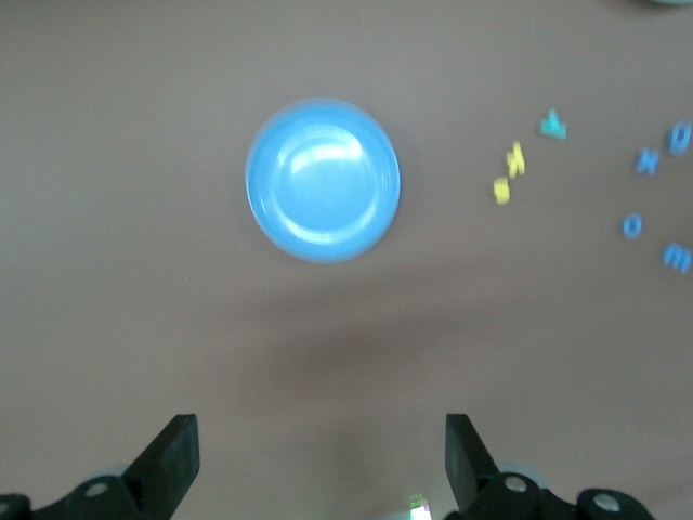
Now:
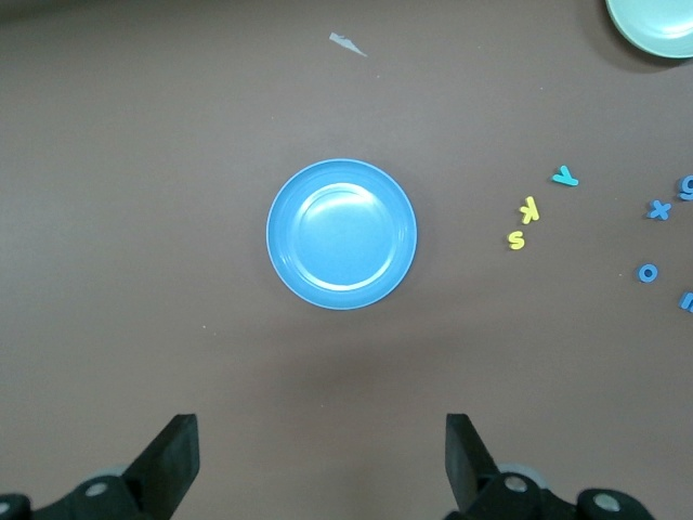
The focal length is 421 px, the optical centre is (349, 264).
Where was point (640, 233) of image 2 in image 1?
[626, 186]
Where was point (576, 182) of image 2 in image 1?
[564, 132]
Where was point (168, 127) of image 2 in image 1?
[142, 67]
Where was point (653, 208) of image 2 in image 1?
[641, 162]
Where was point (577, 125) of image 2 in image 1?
[568, 71]
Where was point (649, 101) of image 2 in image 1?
[643, 46]
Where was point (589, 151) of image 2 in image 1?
[579, 99]
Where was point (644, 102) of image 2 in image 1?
[639, 47]
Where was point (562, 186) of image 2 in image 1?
[550, 136]
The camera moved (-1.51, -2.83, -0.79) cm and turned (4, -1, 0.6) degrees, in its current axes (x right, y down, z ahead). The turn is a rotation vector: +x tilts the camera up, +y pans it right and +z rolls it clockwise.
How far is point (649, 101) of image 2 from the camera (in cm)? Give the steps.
Same point in image 1: (643, 46)
Lens distortion: small
With the camera's turn undone = (643, 46) rotated by (-4, 1, -0.6) degrees = (642, 77)
Parallax in y = 77 − 101 = -24 px
Pixels from centre = 77 − 264 = -187 px
Depth = (focal length × move down − pixels from centre × move ahead) ÷ parallax = (421 × (-2.83) − (-187) × (-0.79)) ÷ (-24) = (-1191.43 − 147.73) ÷ (-24) = -1339.16 ÷ (-24) = 55.8 cm
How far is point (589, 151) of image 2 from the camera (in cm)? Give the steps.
Same point in image 1: (579, 99)
Lens distortion: small
With the camera's turn undone = (579, 99) rotated by (-4, 1, -0.6) degrees = (581, 128)
Parallax in y = 128 − 151 = -23 px
Pixels from centre = 128 − 264 = -136 px
Depth = (focal length × move down − pixels from centre × move ahead) ÷ parallax = (421 × (-2.83) − (-136) × (-0.79)) ÷ (-23) = (-1191.43 − 107.44) ÷ (-23) = -1298.87 ÷ (-23) = 56.5 cm
